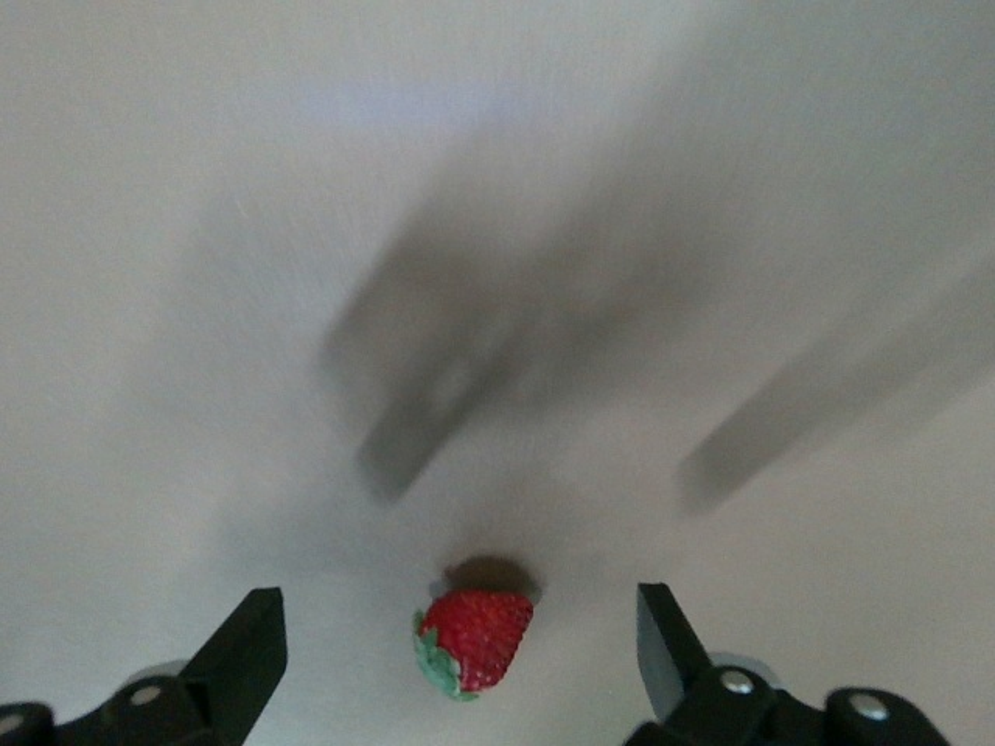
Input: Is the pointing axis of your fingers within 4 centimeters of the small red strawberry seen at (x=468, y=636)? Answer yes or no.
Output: Yes.
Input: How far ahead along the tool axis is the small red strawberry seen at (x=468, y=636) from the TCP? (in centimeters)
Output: 2.2 centimeters along the approach axis.
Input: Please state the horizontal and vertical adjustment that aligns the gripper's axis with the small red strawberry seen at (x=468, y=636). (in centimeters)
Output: It's 0.1 centimeters to the right and 2.5 centimeters down in the gripper's frame.
